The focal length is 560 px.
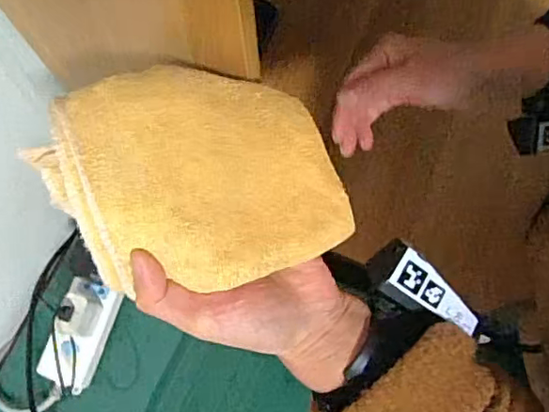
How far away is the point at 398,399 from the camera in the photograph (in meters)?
0.286

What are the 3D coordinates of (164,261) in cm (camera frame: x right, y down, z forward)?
(-5.4, 2.8, 27.6)

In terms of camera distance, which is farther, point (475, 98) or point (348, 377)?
point (475, 98)

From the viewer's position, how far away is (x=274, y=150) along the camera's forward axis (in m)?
0.303

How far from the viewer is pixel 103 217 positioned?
0.880ft

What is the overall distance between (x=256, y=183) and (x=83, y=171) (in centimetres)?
8.6

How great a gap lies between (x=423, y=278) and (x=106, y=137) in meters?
0.189

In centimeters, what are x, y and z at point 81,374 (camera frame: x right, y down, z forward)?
(-20.4, 17.8, 59.1)

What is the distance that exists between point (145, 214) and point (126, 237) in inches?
0.60

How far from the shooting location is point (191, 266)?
0.277m

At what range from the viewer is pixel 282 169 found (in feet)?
0.991

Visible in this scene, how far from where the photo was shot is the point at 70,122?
26.6 centimetres

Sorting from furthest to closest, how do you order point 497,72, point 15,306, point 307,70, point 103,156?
point 307,70 → point 15,306 → point 497,72 → point 103,156

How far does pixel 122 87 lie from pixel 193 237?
84mm

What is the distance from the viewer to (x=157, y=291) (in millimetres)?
278

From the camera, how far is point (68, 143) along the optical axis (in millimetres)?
263

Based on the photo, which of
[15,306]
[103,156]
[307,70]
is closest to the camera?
[103,156]

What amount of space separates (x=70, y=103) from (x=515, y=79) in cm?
30.7

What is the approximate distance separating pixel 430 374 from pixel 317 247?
0.087 m

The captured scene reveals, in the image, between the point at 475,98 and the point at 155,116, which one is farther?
the point at 475,98

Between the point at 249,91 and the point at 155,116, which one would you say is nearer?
the point at 155,116

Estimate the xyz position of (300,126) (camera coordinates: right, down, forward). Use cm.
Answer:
(1.4, -4.4, 31.2)

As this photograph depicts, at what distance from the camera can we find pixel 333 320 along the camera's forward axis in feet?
1.011
